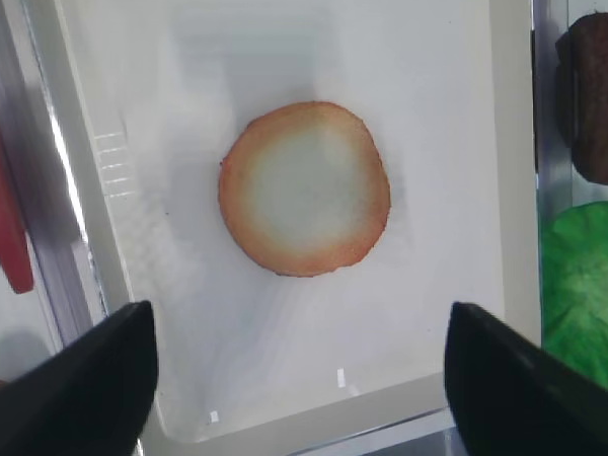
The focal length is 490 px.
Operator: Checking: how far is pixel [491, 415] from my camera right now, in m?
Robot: In camera coordinates, pixel [491, 415] has a depth of 0.104 m.
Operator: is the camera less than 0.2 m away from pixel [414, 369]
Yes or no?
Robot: No
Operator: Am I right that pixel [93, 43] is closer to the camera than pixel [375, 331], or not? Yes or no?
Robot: Yes
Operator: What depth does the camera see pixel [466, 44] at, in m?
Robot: Looking through the camera, pixel [466, 44] is about 0.280 m away.
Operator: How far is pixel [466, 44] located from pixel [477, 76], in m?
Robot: Going straight from pixel [466, 44] to pixel [477, 76] covers 0.020 m.
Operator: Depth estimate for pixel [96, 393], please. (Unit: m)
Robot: The camera is separated from pixel [96, 393] by 0.097 m.
